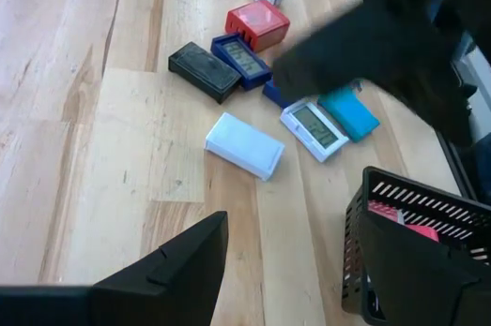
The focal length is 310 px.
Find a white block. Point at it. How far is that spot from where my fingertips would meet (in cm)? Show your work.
Where the fingertips would meet: at (296, 221), depth ≈ 11.0 cm
White block: at (245, 146), depth ≈ 25.7 cm
Ahead = object depth − fingertip depth = 25.7 − 11.0 = 14.7 cm
Right of the fingertips ≈ -2.9 cm
Down from the fingertips ≈ -3.8 cm
Straight-line distance = √(ahead² + right² + down²) = √(14.7² + (-2.9)² + (-3.8)²) = 15.5 cm
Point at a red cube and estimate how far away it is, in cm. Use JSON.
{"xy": [256, 20], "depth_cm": 32.2}
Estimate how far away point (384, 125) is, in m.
0.344
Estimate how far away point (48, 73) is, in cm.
25.0
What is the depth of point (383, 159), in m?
0.318
